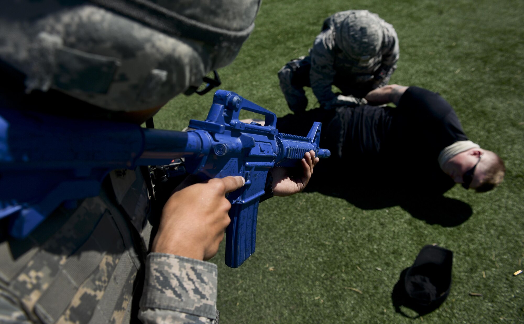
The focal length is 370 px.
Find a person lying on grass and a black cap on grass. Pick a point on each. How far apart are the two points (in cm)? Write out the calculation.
Person lying on grass: at (399, 143), depth ≈ 177.6 cm
Black cap on grass: at (425, 281), depth ≈ 144.3 cm
Difference in the image plane ≈ 55.4 cm
Depth difference = 177.6 − 144.3 = 33.3 cm
Total distance = √(difference in the image plane² + depth difference²) = √(55.4² + 33.3²) = 64.6 cm
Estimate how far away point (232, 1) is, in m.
0.657
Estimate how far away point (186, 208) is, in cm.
80.5
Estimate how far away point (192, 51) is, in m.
0.643
